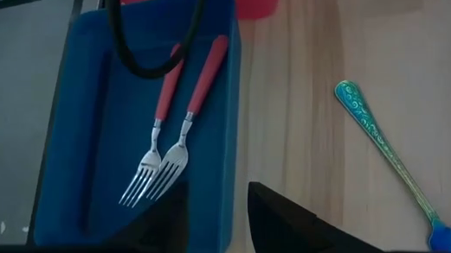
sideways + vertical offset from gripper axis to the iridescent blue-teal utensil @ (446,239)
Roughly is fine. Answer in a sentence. You'd go 7 in right and 3 in down.
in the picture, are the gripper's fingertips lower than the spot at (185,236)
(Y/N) N.
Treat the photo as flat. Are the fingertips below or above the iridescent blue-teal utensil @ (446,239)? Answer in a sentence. The fingertips appear above the iridescent blue-teal utensil @ (446,239) in the photo.
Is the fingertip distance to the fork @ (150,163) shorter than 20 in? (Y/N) Y
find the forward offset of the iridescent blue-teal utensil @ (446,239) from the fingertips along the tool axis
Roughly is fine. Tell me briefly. Around 3 in forward.
